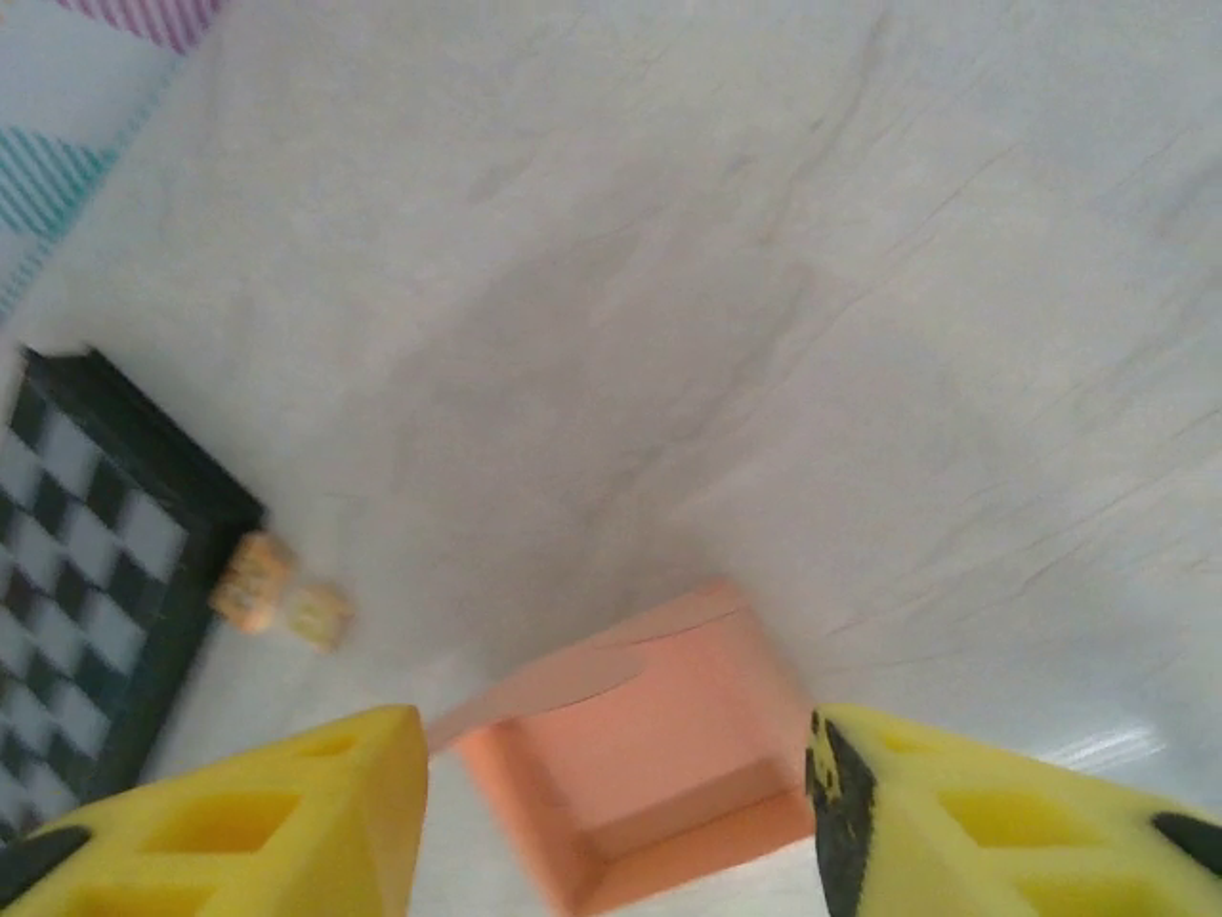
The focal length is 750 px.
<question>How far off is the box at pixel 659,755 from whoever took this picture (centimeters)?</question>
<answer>36.4 centimeters</answer>
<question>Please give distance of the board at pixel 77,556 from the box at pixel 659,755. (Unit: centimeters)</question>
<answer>37.7 centimeters</answer>
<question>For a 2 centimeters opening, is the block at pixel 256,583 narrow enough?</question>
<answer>no</answer>
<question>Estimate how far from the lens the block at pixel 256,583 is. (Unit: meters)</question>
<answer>0.439 meters</answer>
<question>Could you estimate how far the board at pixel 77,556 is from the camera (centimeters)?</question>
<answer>46.2 centimeters</answer>
